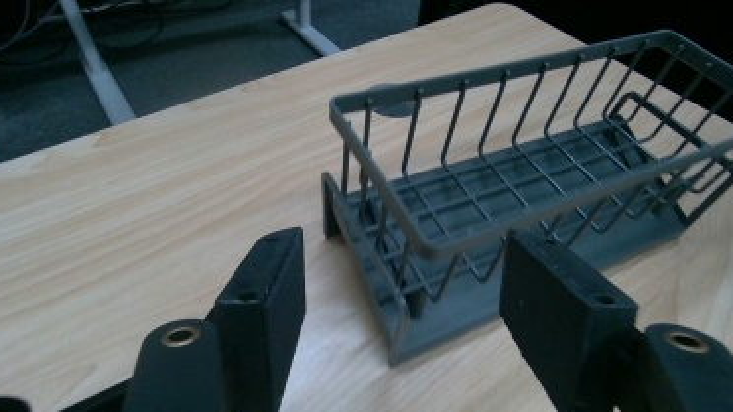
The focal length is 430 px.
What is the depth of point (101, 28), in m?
1.57
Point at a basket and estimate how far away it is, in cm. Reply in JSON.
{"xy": [578, 144], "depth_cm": 31.1}
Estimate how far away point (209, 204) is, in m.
0.28
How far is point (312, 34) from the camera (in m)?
1.59
